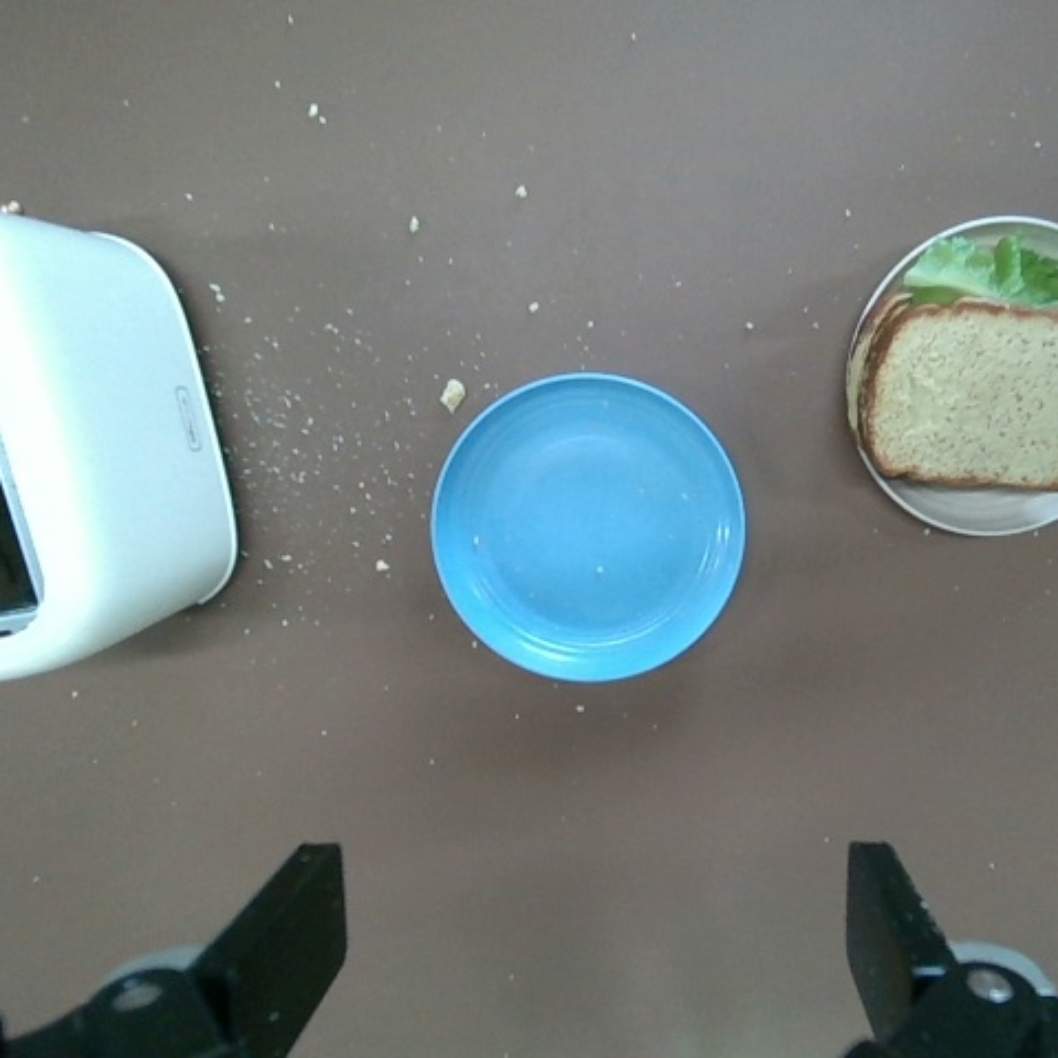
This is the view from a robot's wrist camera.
What's the minimum gripper opening that fits around the blue plate seen at (589, 501)? Report lengths in centimetres. No need to be exact.
=> 20 centimeters
Tell me the distance between the toaster seen at (84, 486) and the blue plate seen at (589, 501). Report lengths in centimetres. No need to be exact.
=> 27 centimeters
As seen in the photo, which lies farther from the camera: the toaster seen at (84, 486) or the blue plate seen at (589, 501)?
=> The blue plate
